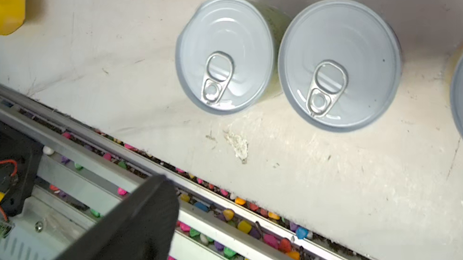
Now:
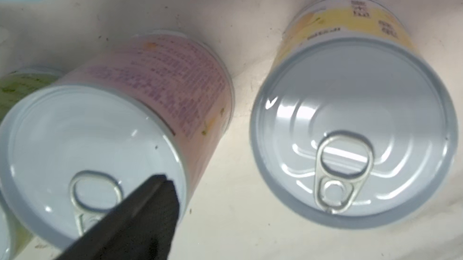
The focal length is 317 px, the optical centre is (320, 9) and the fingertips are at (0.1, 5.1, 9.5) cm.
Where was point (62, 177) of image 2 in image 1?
[315, 59]
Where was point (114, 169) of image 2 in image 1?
[349, 66]
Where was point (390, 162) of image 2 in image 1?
out of view
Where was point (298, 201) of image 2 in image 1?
out of view
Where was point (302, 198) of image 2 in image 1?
out of view
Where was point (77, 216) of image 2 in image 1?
[311, 89]
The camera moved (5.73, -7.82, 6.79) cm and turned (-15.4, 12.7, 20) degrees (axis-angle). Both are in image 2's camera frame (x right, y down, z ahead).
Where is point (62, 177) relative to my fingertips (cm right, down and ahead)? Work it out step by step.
Same point in image 1: (315, 59)
Lens distortion: small
Without the rotation = (315, 59) rotated by (15.4, -12.7, -20) degrees = (248, -14)
Shift in y = -14 − 177 = -191 px
Pixels from centre = -14 − 9 = -23 px
Depth = (focal length × move down − pixels from centre × move ahead) / shift = (317 × (-7.82) − (-23) × 6.79) / (-191) = (-2478.94 − (-156.17)) / (-191) = -2322.77 / (-191) = 12.2 cm
Right of the camera ≈ -10.0 cm
Down from the camera ≈ 6.0 cm
From the fingertips = (right, down, depth) − fingertips = (-10.0, 6.0, 12.2) − (0.1, 5.1, 9.5) = (-10.1, 0.9, 2.7) cm
Between the fingers? no
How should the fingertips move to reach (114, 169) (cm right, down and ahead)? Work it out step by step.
Same point in image 1: (349, 66)
Lens distortion: small
Without the rotation = (349, 66) rotated by (15.4, -12.7, -20) degrees = (282, -20)
Shift in y = -20 − 169 = -189 px
Pixels from centre = -20 − 9 = -29 px
Depth = (focal length × move down − pixels from centre × move ahead) / shift = (317 × (-7.82) − (-29) × 6.79) / (-189) = (-2478.94 − (-196.91)) / (-189) = -2282.03 / (-189) = 12.1 cm
Right of the camera ≈ -7.9 cm
Down from the camera ≈ 5.7 cm
From the fingertips = (right, down, depth) − fingertips = (-7.9, 5.7, 12.1) − (0.1, 5.1, 9.5) = (-8.0, 0.6, 2.6) cm
Between the fingers? no
